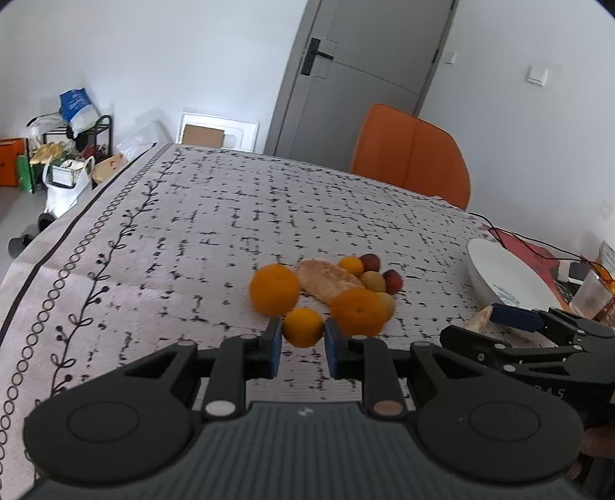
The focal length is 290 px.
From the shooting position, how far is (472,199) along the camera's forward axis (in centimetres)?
115.0

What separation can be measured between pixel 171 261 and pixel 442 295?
0.918ft

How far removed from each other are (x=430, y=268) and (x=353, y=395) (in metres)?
0.22

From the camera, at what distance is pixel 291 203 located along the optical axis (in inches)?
14.28

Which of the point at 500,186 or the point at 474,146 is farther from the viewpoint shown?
the point at 474,146

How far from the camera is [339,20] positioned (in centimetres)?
117.5

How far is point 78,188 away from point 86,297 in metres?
1.43

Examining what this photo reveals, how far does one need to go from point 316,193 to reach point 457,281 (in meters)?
0.23

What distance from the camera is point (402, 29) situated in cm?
121.9

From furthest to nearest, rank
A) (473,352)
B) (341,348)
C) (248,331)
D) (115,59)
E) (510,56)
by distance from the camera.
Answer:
1. (115,59)
2. (510,56)
3. (248,331)
4. (473,352)
5. (341,348)

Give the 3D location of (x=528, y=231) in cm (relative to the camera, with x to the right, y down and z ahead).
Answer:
(84.8, -9.6, 83.8)

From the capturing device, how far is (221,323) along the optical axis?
19.0cm

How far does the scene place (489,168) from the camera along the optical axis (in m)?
1.05

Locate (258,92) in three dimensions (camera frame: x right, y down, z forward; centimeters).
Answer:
(-26.3, -92.2, 140.3)

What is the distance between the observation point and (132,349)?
149mm

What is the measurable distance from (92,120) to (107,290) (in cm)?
166.4

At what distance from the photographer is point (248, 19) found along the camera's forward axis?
1.12 metres

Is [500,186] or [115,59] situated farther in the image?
[115,59]

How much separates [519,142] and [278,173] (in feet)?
3.55

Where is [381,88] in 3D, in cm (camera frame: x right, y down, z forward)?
(45.6, -101.1, 146.0)

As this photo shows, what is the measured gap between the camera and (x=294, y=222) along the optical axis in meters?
0.32

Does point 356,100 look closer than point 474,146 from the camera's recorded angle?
No

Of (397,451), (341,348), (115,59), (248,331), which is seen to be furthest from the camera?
(115,59)
